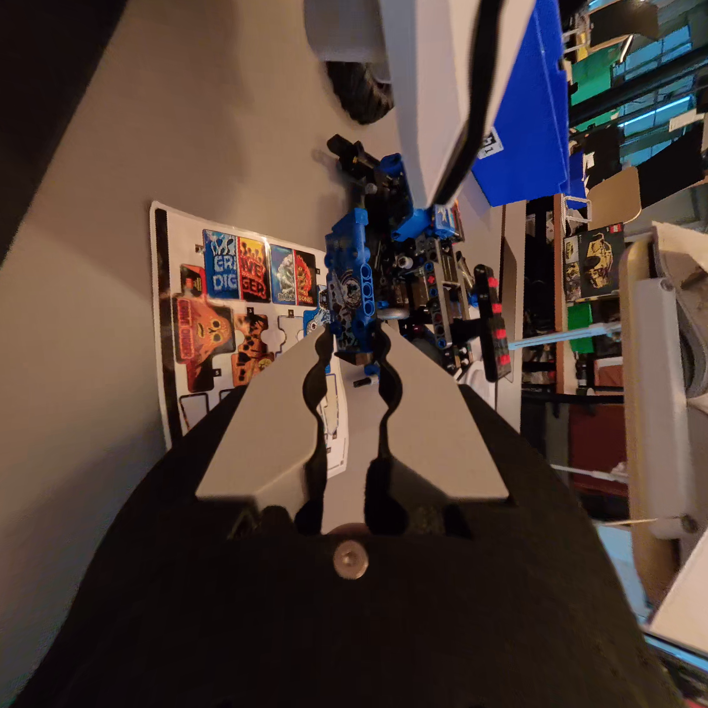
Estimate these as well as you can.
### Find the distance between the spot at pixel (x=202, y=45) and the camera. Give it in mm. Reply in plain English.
The picture puts the spot at pixel (x=202, y=45) at a depth of 139 millimeters.

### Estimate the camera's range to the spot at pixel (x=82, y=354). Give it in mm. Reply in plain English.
Seen from the camera, the spot at pixel (x=82, y=354) lies at a depth of 103 millimeters.

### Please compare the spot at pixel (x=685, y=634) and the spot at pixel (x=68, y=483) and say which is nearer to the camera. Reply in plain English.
Of the spot at pixel (x=685, y=634) and the spot at pixel (x=68, y=483), the camera is closer to the spot at pixel (x=68, y=483).

